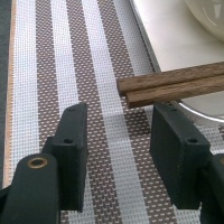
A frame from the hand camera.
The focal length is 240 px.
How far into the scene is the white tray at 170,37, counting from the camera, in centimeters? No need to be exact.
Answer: 15cm
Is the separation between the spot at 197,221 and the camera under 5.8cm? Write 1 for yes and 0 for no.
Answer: 0
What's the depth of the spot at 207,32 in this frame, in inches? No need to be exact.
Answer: 6in
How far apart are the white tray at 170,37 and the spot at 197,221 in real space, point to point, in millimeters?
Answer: 105mm
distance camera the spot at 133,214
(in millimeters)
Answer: 107mm
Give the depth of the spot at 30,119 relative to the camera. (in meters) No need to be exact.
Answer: 0.13m
